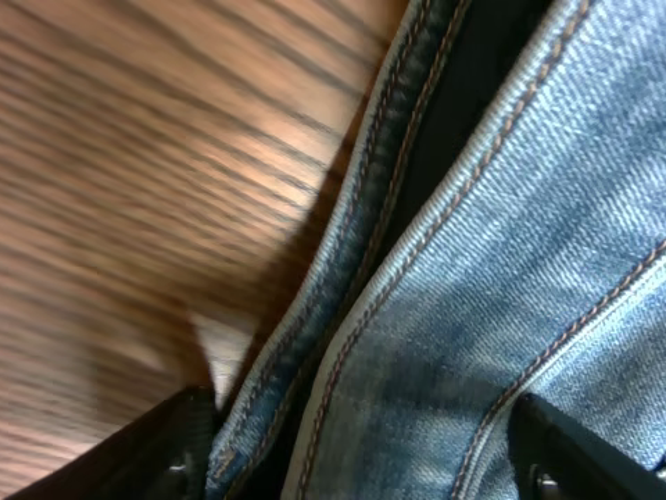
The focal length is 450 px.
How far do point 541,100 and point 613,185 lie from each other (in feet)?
0.065

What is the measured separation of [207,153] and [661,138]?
0.080 metres

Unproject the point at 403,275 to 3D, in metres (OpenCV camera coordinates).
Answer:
(0.012, 0.004, 0.076)

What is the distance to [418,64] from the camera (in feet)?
0.247

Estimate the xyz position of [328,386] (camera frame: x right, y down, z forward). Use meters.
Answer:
(-0.001, 0.025, 0.084)

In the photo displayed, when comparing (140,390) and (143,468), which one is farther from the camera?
(140,390)

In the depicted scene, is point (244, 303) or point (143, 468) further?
point (244, 303)

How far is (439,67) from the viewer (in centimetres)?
7.6

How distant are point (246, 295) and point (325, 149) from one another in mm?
33

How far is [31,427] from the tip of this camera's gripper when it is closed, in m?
0.067

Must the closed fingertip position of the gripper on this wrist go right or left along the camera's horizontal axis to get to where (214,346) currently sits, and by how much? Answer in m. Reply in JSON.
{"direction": "left", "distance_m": 0.030}

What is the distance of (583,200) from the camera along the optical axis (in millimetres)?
74

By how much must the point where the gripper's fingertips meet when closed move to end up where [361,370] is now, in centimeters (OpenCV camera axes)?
(-0.1, -1.2, -1.2)

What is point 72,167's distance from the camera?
0.267 ft

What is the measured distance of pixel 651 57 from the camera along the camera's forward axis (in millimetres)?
69

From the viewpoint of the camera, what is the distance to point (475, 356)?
8.6 cm

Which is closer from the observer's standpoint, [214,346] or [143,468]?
[143,468]

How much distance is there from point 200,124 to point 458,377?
0.222 ft

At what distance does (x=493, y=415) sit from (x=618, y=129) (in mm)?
60

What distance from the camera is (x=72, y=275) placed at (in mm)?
87

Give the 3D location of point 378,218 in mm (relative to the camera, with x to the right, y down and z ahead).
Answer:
(8, -6, 80)

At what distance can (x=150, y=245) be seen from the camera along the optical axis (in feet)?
0.286

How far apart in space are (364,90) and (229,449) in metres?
0.075

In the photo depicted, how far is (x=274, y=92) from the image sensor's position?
0.266 feet
